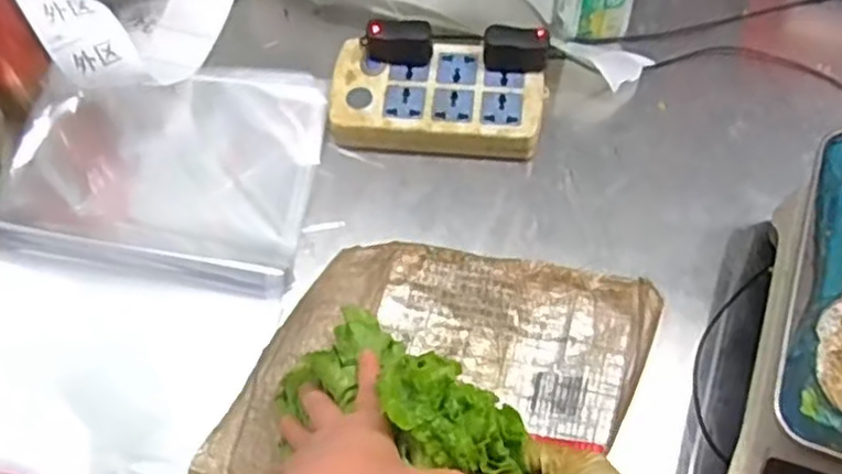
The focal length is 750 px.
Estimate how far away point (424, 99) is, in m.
0.642
